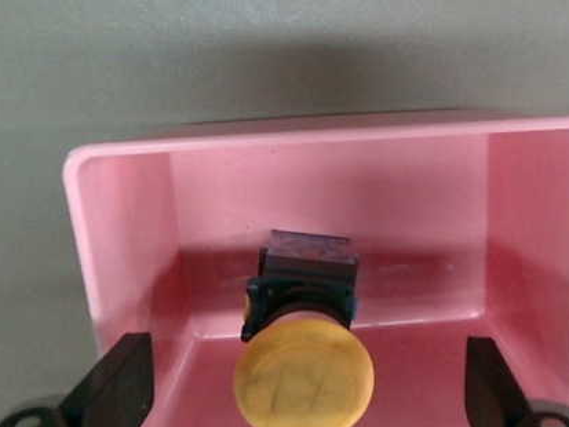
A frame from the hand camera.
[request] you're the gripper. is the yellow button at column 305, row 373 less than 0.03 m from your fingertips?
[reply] yes
